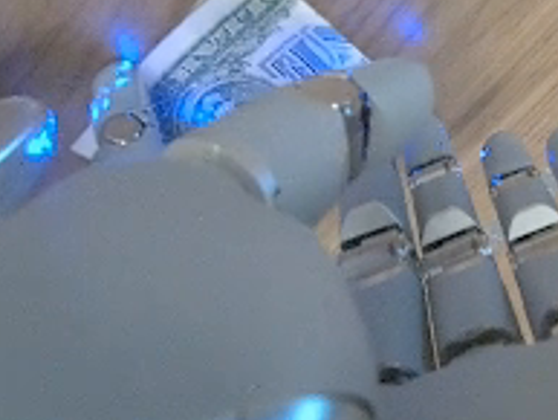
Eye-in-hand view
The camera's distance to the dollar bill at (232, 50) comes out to 0.192 m.
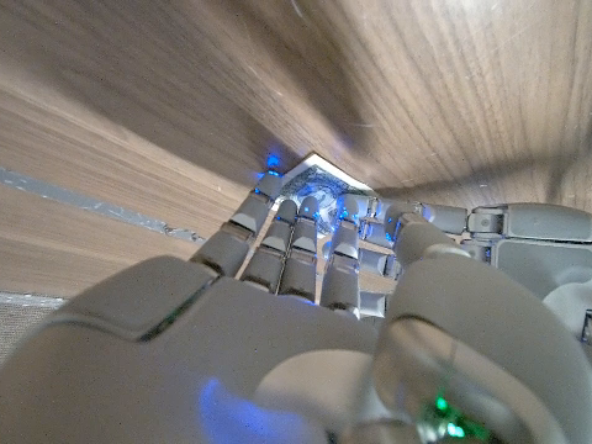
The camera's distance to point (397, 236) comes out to 0.120 m.
